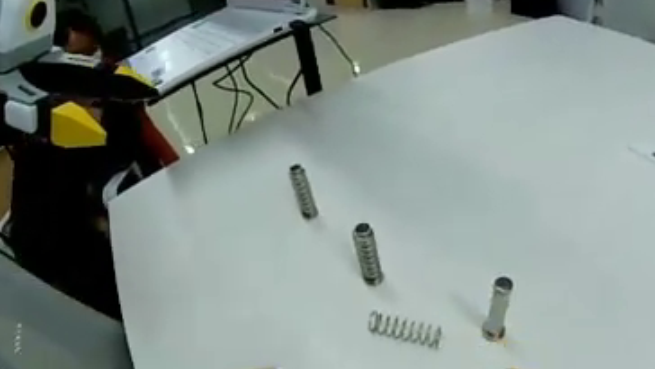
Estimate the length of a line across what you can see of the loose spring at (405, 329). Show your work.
Real size ≈ 5.7 cm
Edges: (367, 320), (442, 339)
Size in pixels = √((442 - 367)² + (339 - 320)²) = 77 px
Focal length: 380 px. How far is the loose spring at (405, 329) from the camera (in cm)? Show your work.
Distance from the camera = focal length · real size / size in pixels = 380 · 5.7 / 77 = 28.1 cm
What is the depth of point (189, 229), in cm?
38.9
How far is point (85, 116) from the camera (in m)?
0.198
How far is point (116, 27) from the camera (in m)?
4.266
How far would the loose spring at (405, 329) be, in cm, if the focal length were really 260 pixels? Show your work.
Distance from the camera = focal length · real size / size in pixels = 260 · 5.7 / 77 = 19.2 cm
